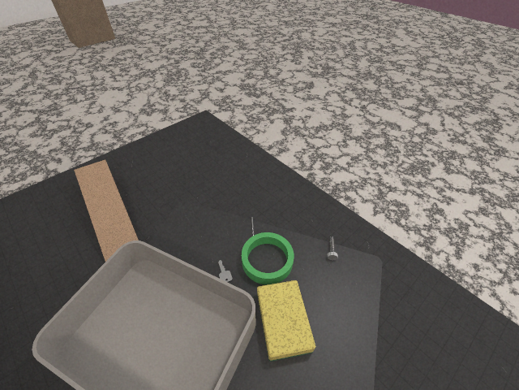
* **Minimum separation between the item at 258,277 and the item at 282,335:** 0.01 m
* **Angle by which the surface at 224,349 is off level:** 0 degrees
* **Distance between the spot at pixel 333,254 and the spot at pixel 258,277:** 0.15 m
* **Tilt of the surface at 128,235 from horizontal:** 13 degrees
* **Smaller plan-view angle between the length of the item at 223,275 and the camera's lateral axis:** 69 degrees
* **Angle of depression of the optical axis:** 48 degrees
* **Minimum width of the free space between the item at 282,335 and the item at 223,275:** 0.05 m
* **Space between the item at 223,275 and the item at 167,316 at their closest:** 0.02 m
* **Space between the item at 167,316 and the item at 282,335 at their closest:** 0.01 m
